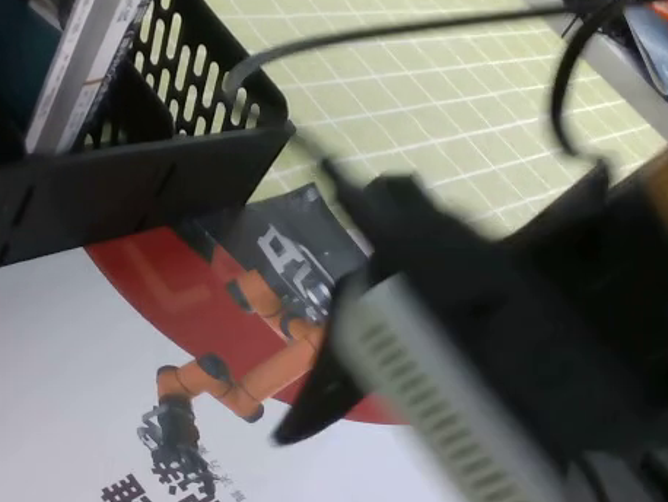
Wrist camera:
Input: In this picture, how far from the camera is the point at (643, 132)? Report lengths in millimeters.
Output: ~999 millimeters.
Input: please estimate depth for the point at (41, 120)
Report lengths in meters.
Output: ~0.38 meters.
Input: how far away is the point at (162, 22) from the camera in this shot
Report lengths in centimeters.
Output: ~51 centimeters.
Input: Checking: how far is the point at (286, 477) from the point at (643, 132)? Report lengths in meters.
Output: ~0.73 meters.
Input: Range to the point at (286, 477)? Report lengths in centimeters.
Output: ~41 centimeters.
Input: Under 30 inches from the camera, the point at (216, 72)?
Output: Yes.
